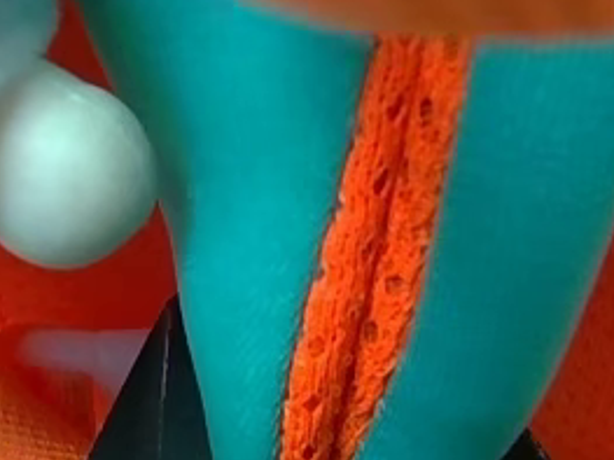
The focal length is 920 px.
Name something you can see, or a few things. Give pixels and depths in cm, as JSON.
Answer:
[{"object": "backpack", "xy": [386, 302], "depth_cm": 6.9}]

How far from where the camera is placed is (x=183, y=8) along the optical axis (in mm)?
65

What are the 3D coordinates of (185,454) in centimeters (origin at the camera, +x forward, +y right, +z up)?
(8.3, -1.1, -2.1)

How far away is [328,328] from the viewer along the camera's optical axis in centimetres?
7.0

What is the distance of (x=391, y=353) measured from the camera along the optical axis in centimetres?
7.1

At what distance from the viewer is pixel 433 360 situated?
0.233 feet

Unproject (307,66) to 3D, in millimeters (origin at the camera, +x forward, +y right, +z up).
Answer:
(64, 0, 11)

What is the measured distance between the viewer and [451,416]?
0.241 feet

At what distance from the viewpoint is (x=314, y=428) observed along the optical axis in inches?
2.88

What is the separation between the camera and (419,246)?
6.7 cm

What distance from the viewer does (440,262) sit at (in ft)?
0.222
